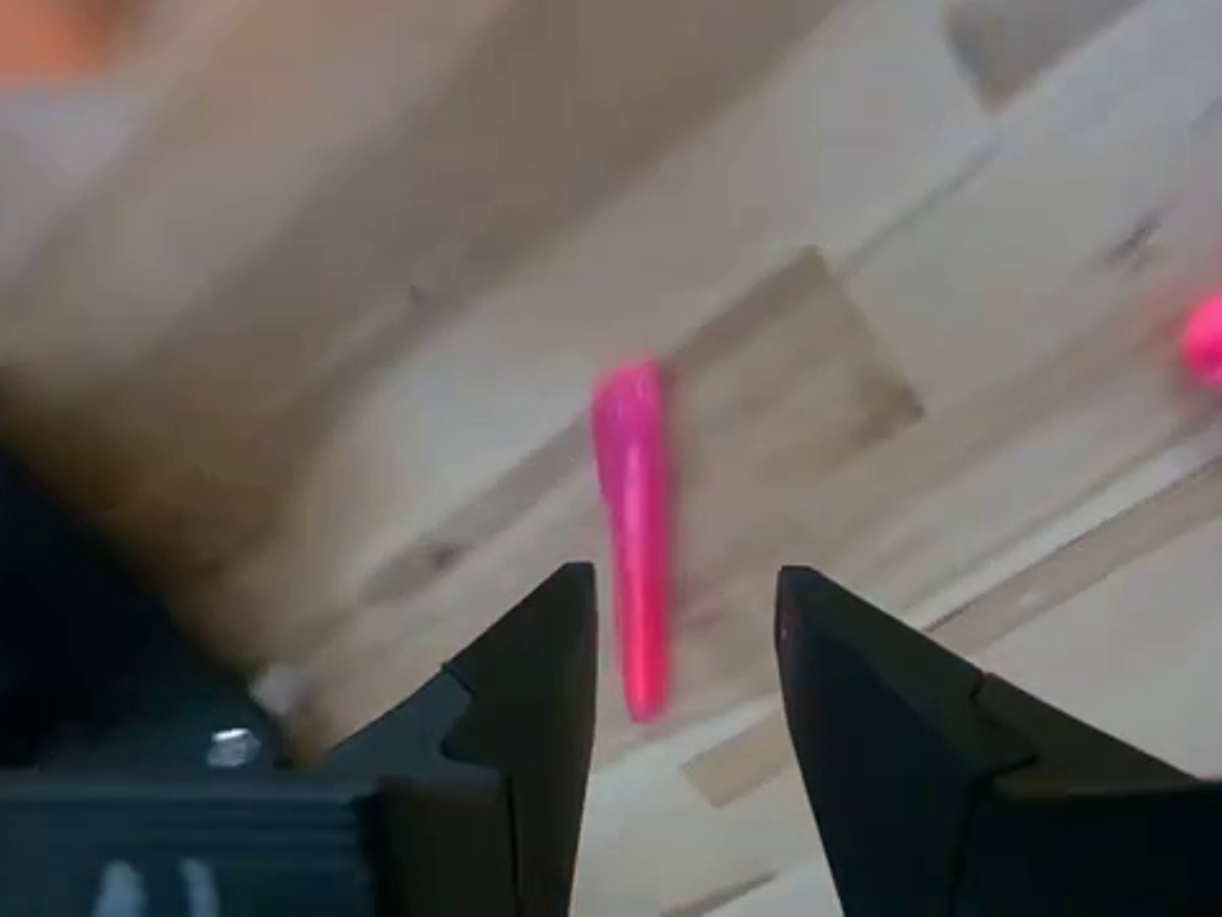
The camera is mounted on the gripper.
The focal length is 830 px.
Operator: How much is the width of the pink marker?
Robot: 15 millimeters
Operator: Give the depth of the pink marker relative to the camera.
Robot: 184 millimeters
